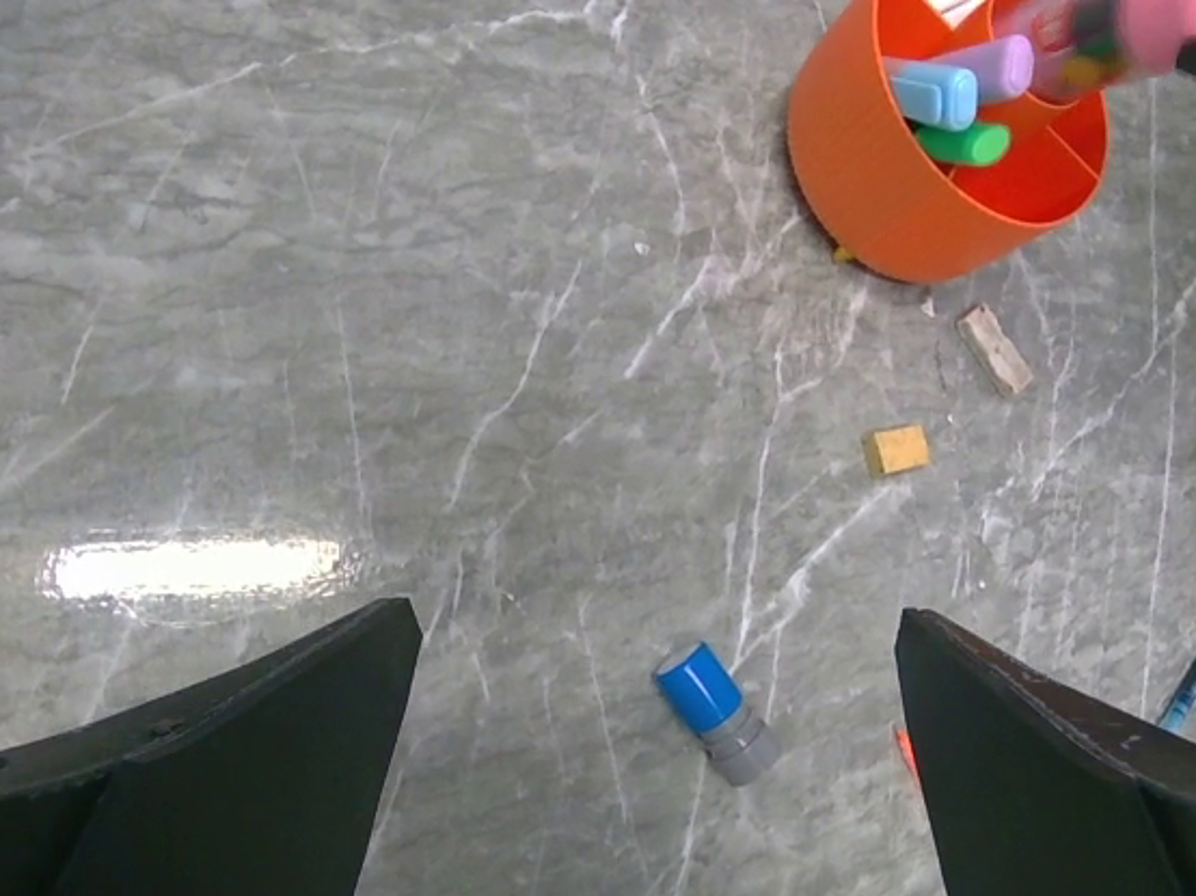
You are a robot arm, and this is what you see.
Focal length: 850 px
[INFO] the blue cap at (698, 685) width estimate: 2.8 centimeters
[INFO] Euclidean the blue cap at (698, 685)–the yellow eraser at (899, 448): 17.4 centimeters
